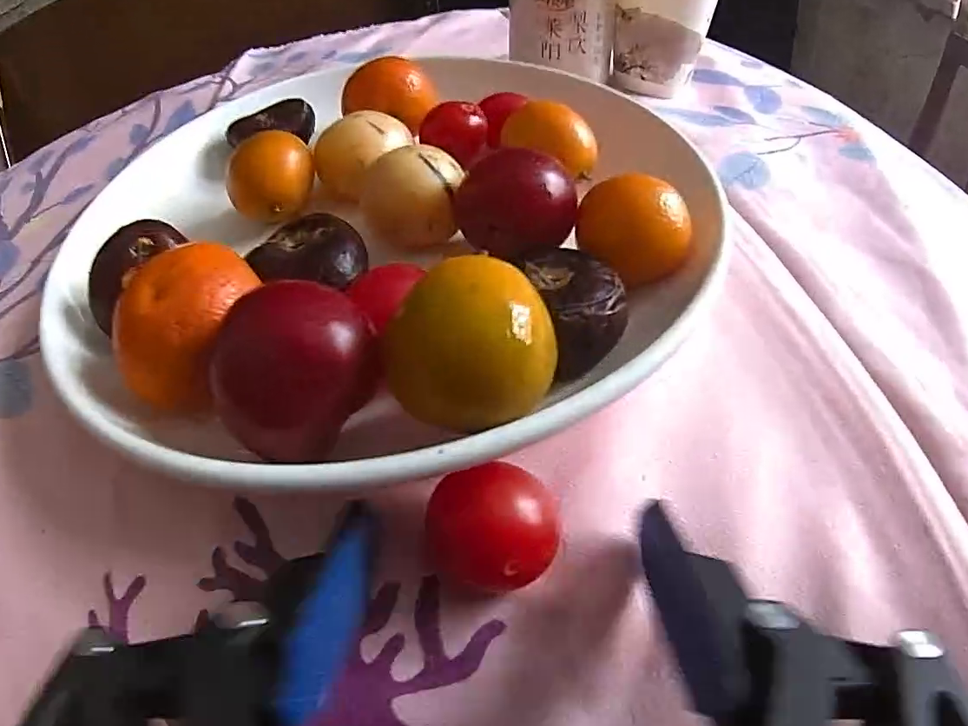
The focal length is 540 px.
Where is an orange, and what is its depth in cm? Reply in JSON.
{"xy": [172, 306], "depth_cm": 11.3}
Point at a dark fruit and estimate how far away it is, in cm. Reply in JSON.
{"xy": [321, 247], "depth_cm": 15.5}
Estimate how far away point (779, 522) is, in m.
0.129
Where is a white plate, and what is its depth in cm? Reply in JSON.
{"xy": [172, 181], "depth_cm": 20.4}
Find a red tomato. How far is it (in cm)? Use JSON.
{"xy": [490, 518], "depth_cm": 10.4}
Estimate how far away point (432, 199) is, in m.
0.169
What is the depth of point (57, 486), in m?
0.125
